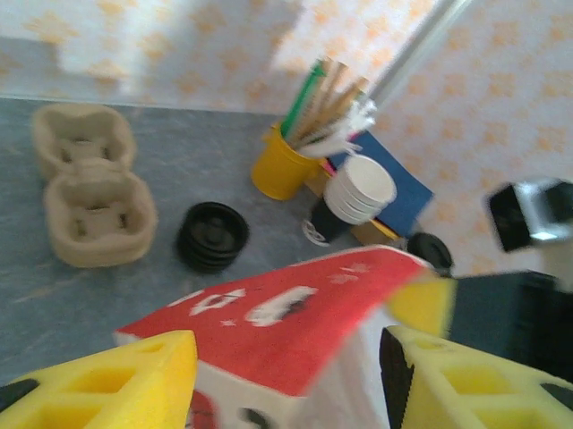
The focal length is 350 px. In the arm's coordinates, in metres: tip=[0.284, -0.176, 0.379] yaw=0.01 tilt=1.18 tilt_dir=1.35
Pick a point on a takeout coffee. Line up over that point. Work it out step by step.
Takeout coffee: pixel (352, 195)
Where the gripper would land: below the picture
Gap right in the picture ≈ 0.219 m
Gap up in the picture ≈ 0.311 m
Picture right, in the arm's axes = (cos(yaw), sin(yaw)) = (cos(0.01), sin(0.01)) = (1.000, 0.010)
Picture up, in the arm's axes = (-sin(yaw), cos(yaw)) = (-0.010, 1.000)
Move = gap right × picture right + gap up × picture up = 0.219 × (1.000, 0.010) + 0.311 × (-0.010, 1.000) = (0.216, 0.313) m
Goal = tip + move = (0.284, -0.176) + (0.216, 0.313) = (0.500, 0.137) m
Length of the move = √(0.216² + 0.313²) = 0.380 m
Lined up already (within 0.02 m)? 0.380 ≥ 0.02, so no
